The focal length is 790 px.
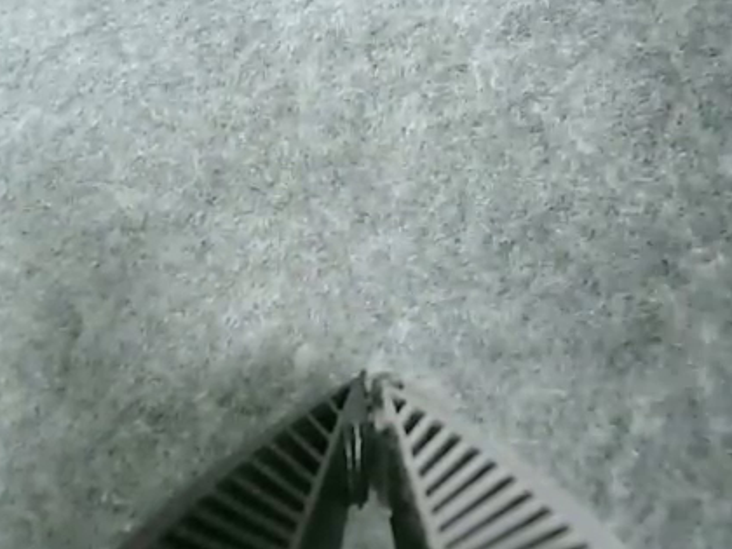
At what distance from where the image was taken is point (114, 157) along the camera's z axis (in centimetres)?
20.4

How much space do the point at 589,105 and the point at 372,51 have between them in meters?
0.06

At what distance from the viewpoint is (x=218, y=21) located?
0.21 m

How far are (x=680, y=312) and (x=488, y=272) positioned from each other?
1.53 inches

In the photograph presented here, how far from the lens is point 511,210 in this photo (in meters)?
0.17

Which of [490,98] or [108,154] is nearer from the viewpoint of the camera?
[490,98]

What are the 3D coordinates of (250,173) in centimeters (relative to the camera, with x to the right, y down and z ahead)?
(-2.8, -2.4, 19.1)

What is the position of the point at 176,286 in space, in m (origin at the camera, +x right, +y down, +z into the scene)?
(-0.043, 0.003, 0.184)

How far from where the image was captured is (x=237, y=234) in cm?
18.5

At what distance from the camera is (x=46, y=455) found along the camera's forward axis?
0.18 m

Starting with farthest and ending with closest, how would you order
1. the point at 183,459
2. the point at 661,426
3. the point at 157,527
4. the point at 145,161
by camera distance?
the point at 145,161, the point at 183,459, the point at 661,426, the point at 157,527

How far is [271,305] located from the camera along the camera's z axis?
17.5 cm

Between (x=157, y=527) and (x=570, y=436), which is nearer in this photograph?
(x=157, y=527)

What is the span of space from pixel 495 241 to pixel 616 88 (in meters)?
0.04

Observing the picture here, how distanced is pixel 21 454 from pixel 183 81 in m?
0.10

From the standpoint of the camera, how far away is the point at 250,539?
91 millimetres

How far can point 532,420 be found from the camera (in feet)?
0.49

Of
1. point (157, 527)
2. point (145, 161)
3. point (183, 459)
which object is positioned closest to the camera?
point (157, 527)

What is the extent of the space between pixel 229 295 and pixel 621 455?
9.0 centimetres

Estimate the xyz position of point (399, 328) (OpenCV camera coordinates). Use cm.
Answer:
(0.7, 1.1, 16.5)

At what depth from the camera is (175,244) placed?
0.618 ft

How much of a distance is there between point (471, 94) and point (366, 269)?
48 mm

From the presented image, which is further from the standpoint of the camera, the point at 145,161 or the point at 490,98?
the point at 145,161
